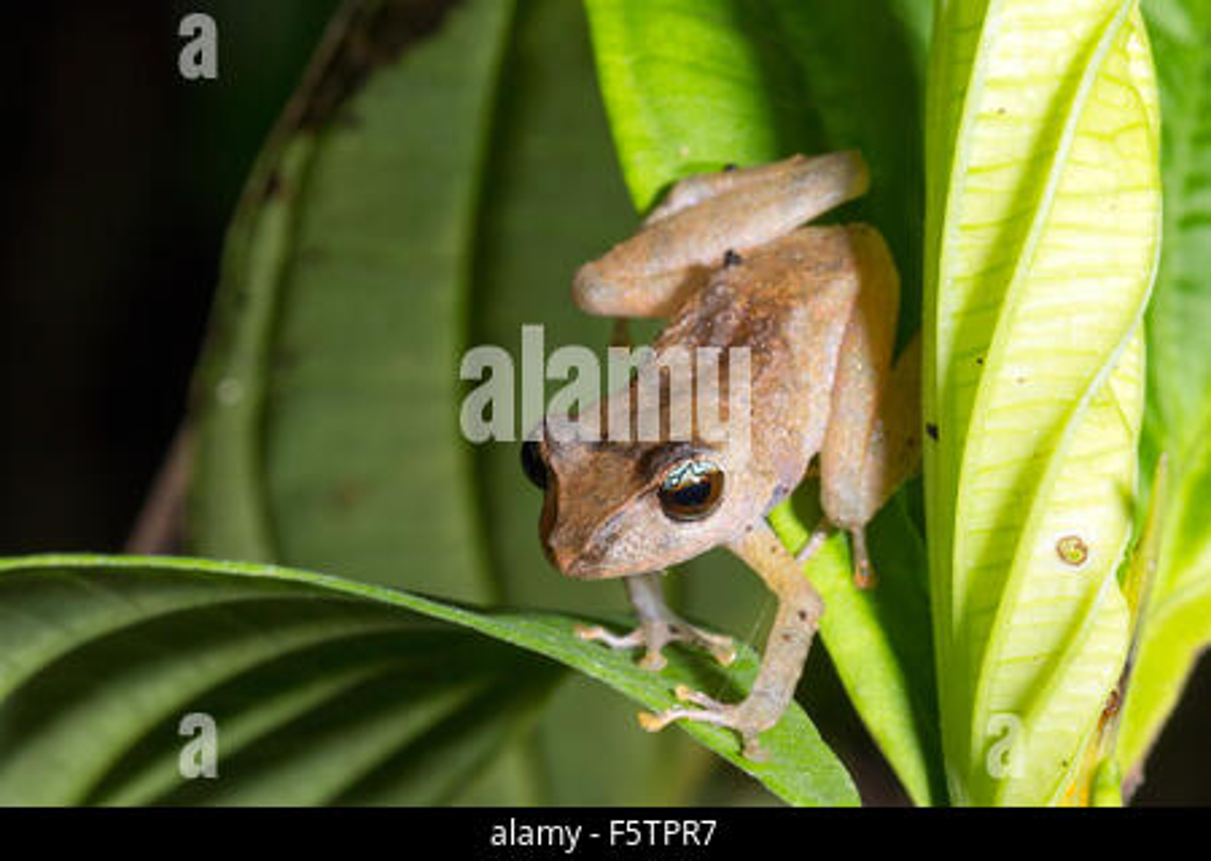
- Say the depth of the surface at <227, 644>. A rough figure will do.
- I'd say 3 inches.
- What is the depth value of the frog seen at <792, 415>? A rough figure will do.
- Depth: 4 inches.
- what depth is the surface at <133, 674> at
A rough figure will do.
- Approximately 3 inches.
